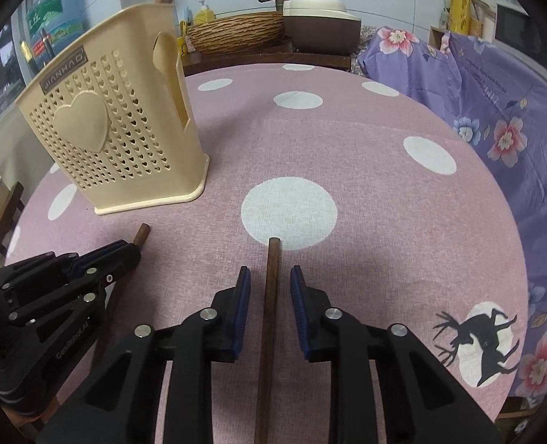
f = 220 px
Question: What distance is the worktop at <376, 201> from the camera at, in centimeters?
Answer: Maybe 16.2 cm.

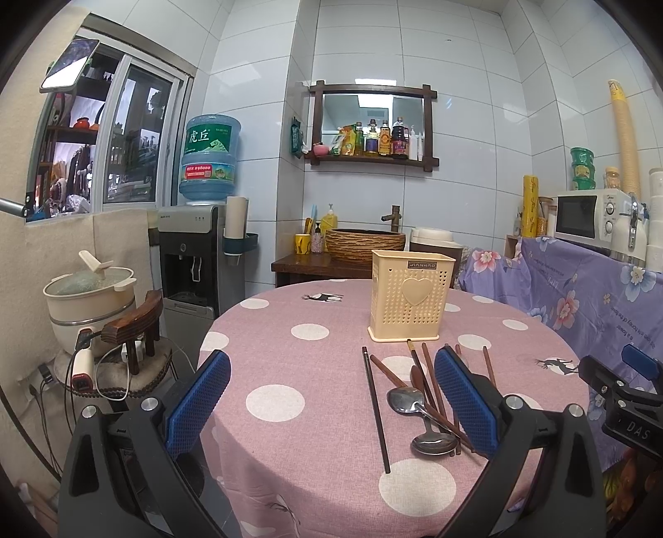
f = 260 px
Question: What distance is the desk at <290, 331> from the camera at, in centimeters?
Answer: Maybe 46.7 cm.

